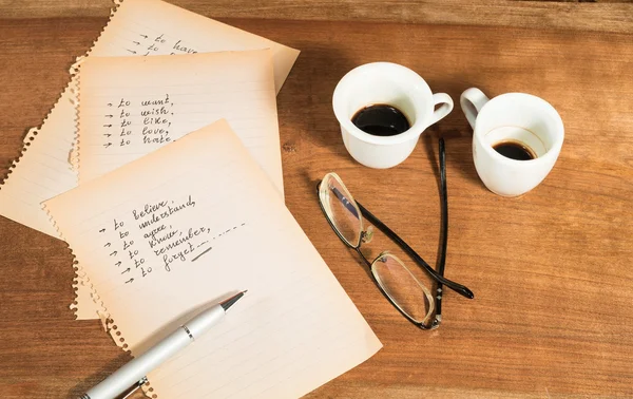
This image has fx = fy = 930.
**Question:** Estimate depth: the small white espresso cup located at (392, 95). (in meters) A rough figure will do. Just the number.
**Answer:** 0.67

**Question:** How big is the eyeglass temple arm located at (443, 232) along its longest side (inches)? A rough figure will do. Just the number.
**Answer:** 5

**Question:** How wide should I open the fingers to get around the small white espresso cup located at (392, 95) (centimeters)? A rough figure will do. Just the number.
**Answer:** 7

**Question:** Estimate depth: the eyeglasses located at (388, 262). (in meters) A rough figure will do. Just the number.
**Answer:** 0.65

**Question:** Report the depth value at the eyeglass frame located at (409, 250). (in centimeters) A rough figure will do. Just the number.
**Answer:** 65

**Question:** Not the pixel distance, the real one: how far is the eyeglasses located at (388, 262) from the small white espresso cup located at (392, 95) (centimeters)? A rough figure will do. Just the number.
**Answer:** 12

